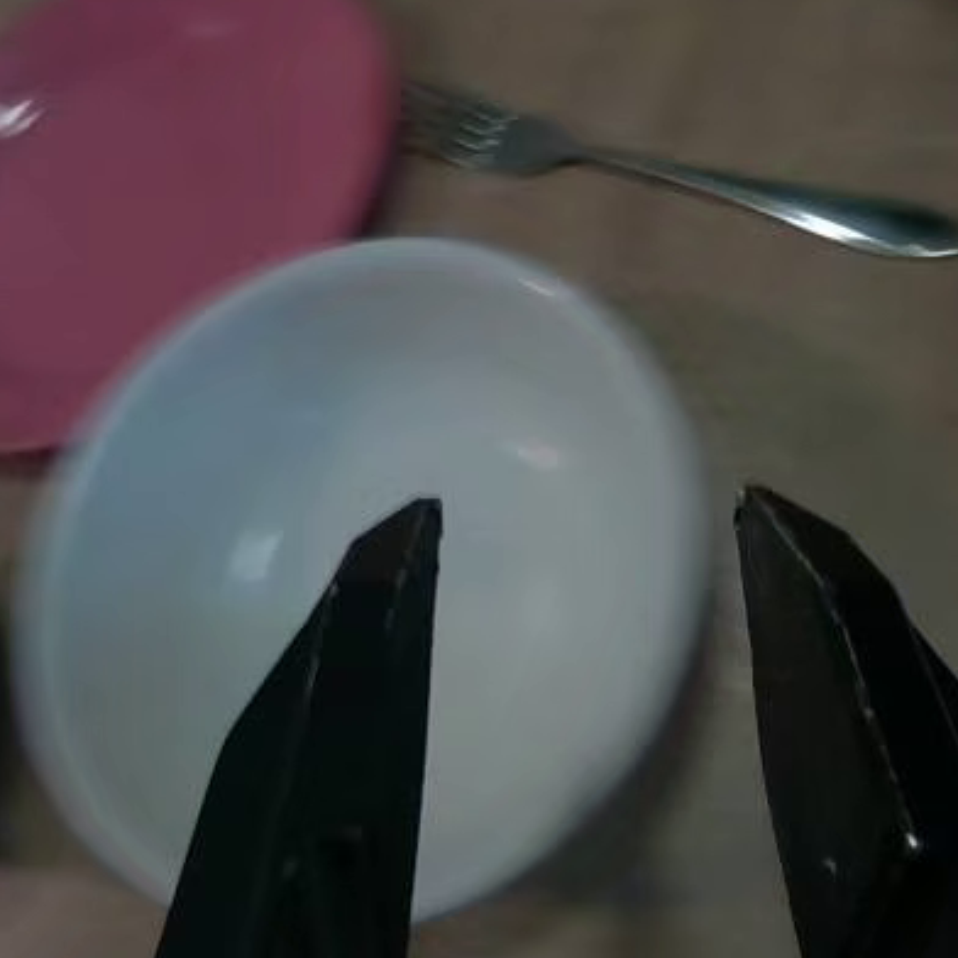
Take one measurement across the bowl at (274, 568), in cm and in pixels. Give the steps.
True size ≈ 15.7 cm
Edge pixels: (29, 552), (704, 597)
Size in the image = √((704 − 29)² + (597 − 552)²) = 676 px
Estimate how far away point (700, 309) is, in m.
0.27
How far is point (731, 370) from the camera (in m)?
0.26
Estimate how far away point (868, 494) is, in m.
0.24
